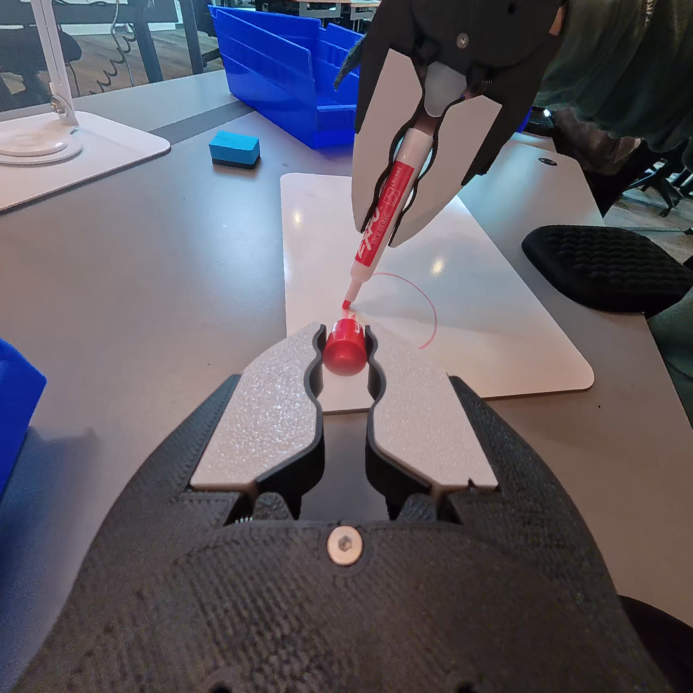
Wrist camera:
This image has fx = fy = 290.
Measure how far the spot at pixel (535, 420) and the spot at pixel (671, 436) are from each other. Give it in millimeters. It's about 98 mm.
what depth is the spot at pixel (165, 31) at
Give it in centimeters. 366 cm from the camera.
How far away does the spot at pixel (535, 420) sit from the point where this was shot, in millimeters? Close to 192 mm.
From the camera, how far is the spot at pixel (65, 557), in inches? Looks like 5 in.
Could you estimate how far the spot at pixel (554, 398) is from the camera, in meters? Looks like 0.21 m.
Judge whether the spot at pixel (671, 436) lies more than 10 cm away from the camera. Yes
